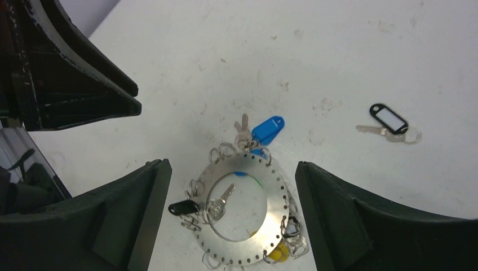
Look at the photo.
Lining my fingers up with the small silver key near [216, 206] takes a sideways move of 2.4 centimetres left.
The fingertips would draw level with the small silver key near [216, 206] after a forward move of 5.6 centimetres.
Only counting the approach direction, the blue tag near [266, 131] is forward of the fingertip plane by 13.8 centimetres.
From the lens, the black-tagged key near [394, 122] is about 28.8 centimetres away.
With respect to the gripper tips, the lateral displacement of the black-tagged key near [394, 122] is 18.9 centimetres right.
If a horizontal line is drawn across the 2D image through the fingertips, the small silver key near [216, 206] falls below it.
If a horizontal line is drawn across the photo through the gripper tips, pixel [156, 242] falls below it.
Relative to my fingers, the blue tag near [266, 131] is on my right.
